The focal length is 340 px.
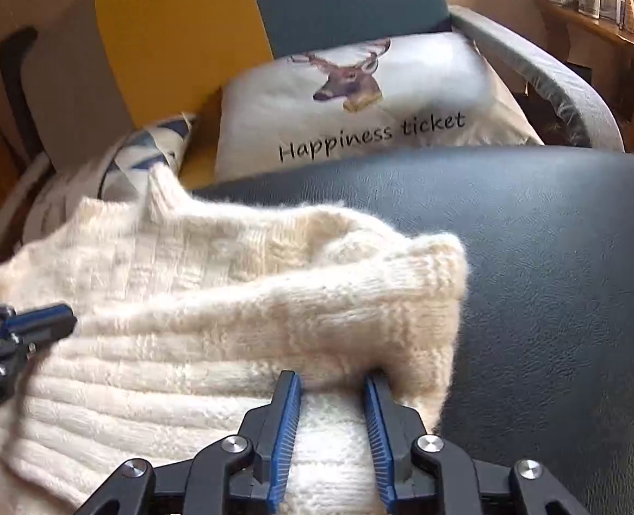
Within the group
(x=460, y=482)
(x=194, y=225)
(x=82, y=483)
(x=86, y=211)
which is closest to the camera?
(x=460, y=482)

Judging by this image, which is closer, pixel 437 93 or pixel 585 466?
pixel 585 466

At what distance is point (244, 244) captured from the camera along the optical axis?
0.525 feet

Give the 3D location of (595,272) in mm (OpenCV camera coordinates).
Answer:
(138, 4, 124)

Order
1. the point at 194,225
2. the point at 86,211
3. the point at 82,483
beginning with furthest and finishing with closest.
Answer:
the point at 86,211 > the point at 194,225 > the point at 82,483

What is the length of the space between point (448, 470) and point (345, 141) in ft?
1.49

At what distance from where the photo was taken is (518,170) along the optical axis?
0.589 feet

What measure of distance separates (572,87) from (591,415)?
36.0cm

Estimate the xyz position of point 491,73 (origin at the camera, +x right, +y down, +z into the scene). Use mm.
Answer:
(274, -307, 429)

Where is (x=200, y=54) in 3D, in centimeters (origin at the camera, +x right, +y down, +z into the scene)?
(-25.0, -43.7, 58.8)

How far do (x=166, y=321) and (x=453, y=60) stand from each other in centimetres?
53.7

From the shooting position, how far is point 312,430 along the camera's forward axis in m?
0.10

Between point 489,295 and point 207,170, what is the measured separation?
0.59m

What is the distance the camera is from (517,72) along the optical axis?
35.4 centimetres

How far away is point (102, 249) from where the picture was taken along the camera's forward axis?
0.660 feet

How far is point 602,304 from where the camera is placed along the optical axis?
0.372 ft

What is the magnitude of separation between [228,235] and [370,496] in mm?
135

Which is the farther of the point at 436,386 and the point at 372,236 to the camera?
the point at 372,236

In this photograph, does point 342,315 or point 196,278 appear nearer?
point 342,315

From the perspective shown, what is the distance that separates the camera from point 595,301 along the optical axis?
11.6cm

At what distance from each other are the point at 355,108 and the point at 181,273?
0.38 m

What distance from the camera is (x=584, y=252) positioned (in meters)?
0.13

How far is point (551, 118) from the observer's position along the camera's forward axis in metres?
0.77
